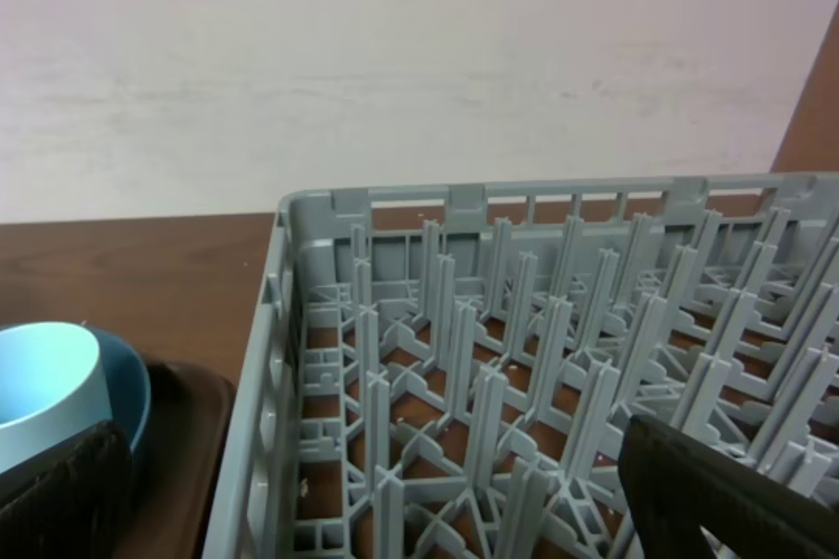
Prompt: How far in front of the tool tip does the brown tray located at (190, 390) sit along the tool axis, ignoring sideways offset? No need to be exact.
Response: 21 cm

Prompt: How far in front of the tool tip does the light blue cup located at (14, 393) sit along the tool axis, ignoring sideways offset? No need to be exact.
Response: 15 cm

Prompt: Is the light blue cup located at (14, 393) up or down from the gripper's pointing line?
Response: down

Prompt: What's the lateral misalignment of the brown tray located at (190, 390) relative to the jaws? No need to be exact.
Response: 12 cm to the left

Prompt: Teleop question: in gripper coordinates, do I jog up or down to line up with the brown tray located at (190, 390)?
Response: down

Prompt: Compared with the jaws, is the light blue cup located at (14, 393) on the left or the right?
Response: left

